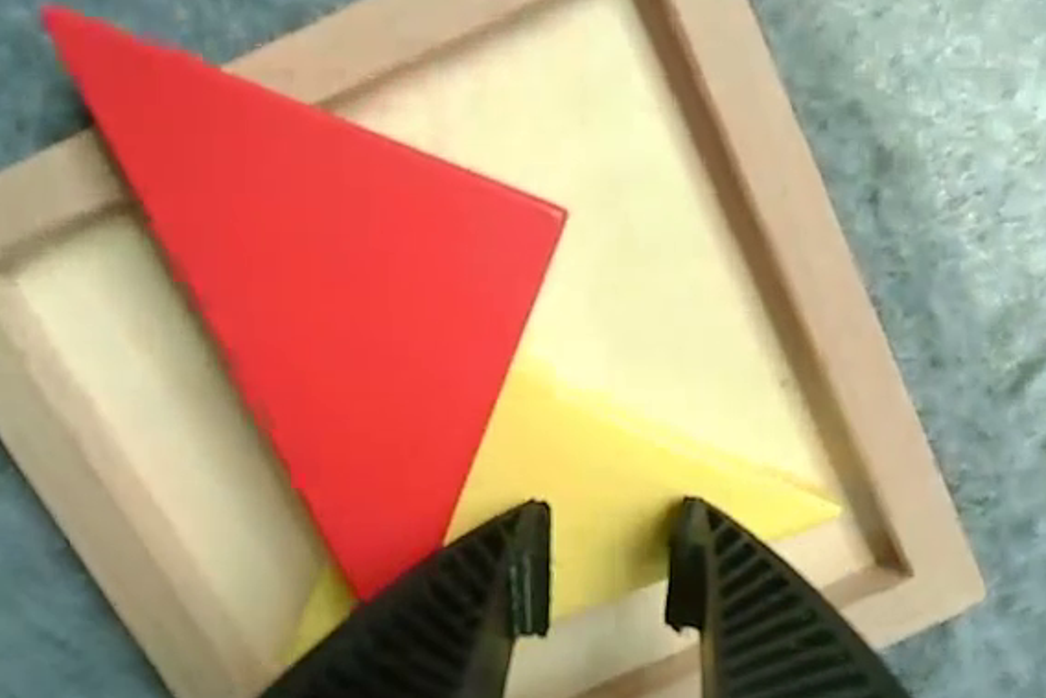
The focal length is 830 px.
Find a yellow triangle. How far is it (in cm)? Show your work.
Location: (612, 472)
Edge pixels: (603, 603), (678, 433)
Apparent span = √((678 - 603)² + (603 - 433)²) = 186 px
Actual span ≈ 2.9 cm
Depth = focal length × actual span / apparent span = 830 × 2.9 / 186 = 12.9 cm
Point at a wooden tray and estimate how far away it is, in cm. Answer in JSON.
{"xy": [592, 67], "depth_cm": 11.8}
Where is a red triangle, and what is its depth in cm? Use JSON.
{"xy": [361, 277], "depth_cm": 10.8}
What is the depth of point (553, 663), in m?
0.137
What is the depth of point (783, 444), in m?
0.133
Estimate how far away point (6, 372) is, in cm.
11.8
